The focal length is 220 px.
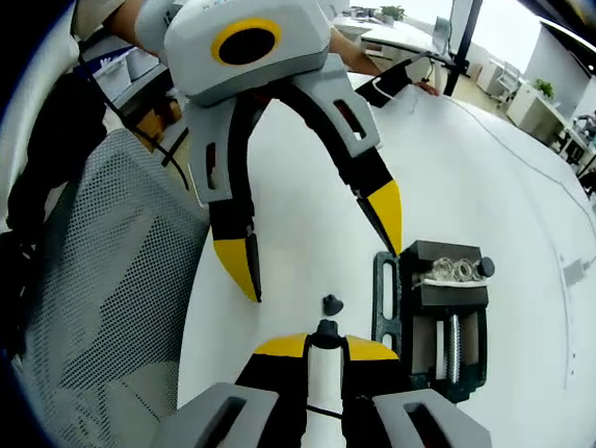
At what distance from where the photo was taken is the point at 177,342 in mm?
206

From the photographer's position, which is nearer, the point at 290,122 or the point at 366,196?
the point at 366,196

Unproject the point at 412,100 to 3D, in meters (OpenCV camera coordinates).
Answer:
(0.255, -0.288, 0.401)

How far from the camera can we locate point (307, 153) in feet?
0.979

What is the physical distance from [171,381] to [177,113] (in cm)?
188.7

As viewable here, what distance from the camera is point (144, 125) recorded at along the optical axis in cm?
115.0

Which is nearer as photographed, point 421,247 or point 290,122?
point 421,247

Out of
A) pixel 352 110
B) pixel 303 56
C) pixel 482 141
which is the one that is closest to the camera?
pixel 303 56

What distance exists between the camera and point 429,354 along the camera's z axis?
13.9cm

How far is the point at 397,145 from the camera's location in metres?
0.309

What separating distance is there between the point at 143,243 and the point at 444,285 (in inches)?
11.70

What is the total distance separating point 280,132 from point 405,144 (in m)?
0.202

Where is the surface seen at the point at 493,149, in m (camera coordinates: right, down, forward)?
(0.425, -0.171, 0.323)

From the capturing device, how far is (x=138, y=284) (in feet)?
0.604

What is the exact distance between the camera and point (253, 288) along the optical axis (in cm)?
13.4

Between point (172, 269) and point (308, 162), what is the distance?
8.66 inches

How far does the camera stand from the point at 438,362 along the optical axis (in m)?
0.135

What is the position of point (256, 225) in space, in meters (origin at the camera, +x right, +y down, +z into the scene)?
(-0.046, 0.002, 0.242)

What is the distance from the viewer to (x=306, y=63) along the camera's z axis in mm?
89

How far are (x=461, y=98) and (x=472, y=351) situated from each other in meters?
3.343

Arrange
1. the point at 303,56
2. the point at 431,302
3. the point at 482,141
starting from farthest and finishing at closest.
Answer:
the point at 482,141
the point at 431,302
the point at 303,56

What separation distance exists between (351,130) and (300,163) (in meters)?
0.182
